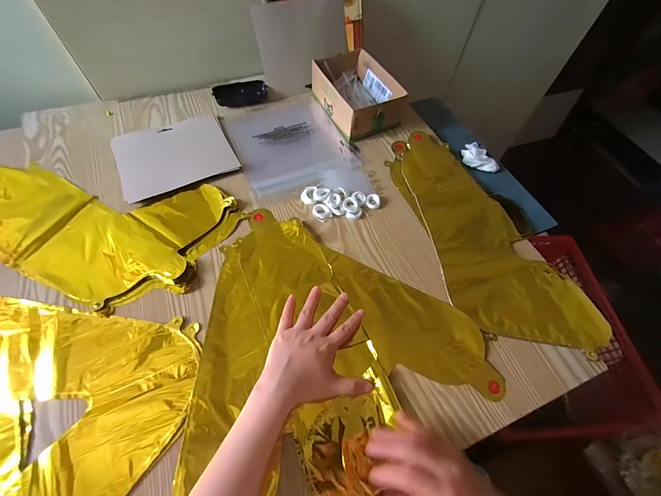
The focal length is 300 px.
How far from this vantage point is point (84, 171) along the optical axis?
1.787 ft

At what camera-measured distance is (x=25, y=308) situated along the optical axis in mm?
409

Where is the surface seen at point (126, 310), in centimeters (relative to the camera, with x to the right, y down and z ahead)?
(-28.4, 8.7, 41.8)

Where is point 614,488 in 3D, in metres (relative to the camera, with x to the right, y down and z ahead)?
(0.516, 0.436, 0.546)

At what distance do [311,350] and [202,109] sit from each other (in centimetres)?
56.8

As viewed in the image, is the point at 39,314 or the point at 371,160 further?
the point at 371,160

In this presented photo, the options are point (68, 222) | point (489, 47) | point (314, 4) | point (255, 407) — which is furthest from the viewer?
point (489, 47)

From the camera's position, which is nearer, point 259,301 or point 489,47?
point 259,301

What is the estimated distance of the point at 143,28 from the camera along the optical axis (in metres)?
0.586

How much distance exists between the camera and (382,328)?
16.20 inches

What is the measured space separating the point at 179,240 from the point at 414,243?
14.65 inches

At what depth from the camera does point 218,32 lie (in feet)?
2.138

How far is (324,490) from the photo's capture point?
1.051ft

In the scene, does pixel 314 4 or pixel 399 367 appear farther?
pixel 314 4

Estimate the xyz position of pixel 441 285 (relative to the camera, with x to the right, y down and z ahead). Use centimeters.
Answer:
(16.7, 5.7, 45.1)

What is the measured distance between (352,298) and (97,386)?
0.335 m

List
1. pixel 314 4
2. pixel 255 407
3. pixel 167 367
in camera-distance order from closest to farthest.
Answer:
1. pixel 255 407
2. pixel 167 367
3. pixel 314 4

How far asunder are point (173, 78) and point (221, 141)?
21.7 centimetres

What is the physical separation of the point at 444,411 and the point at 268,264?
11.98 inches

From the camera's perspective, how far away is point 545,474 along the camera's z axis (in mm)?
648

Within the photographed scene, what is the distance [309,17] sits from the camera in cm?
62.4

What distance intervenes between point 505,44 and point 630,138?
1.581m

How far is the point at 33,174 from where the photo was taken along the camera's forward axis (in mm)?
529
